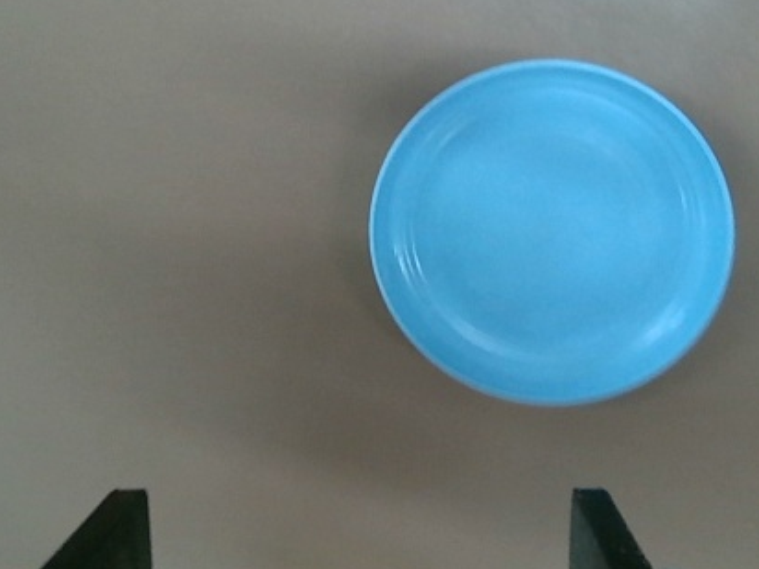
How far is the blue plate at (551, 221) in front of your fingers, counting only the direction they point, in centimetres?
The blue plate at (551, 221): 24.8 centimetres.
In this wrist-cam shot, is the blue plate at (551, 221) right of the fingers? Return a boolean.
True
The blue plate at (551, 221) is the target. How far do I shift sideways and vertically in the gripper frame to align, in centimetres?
Move the gripper 9.2 centimetres to the right and 4.8 centimetres up.
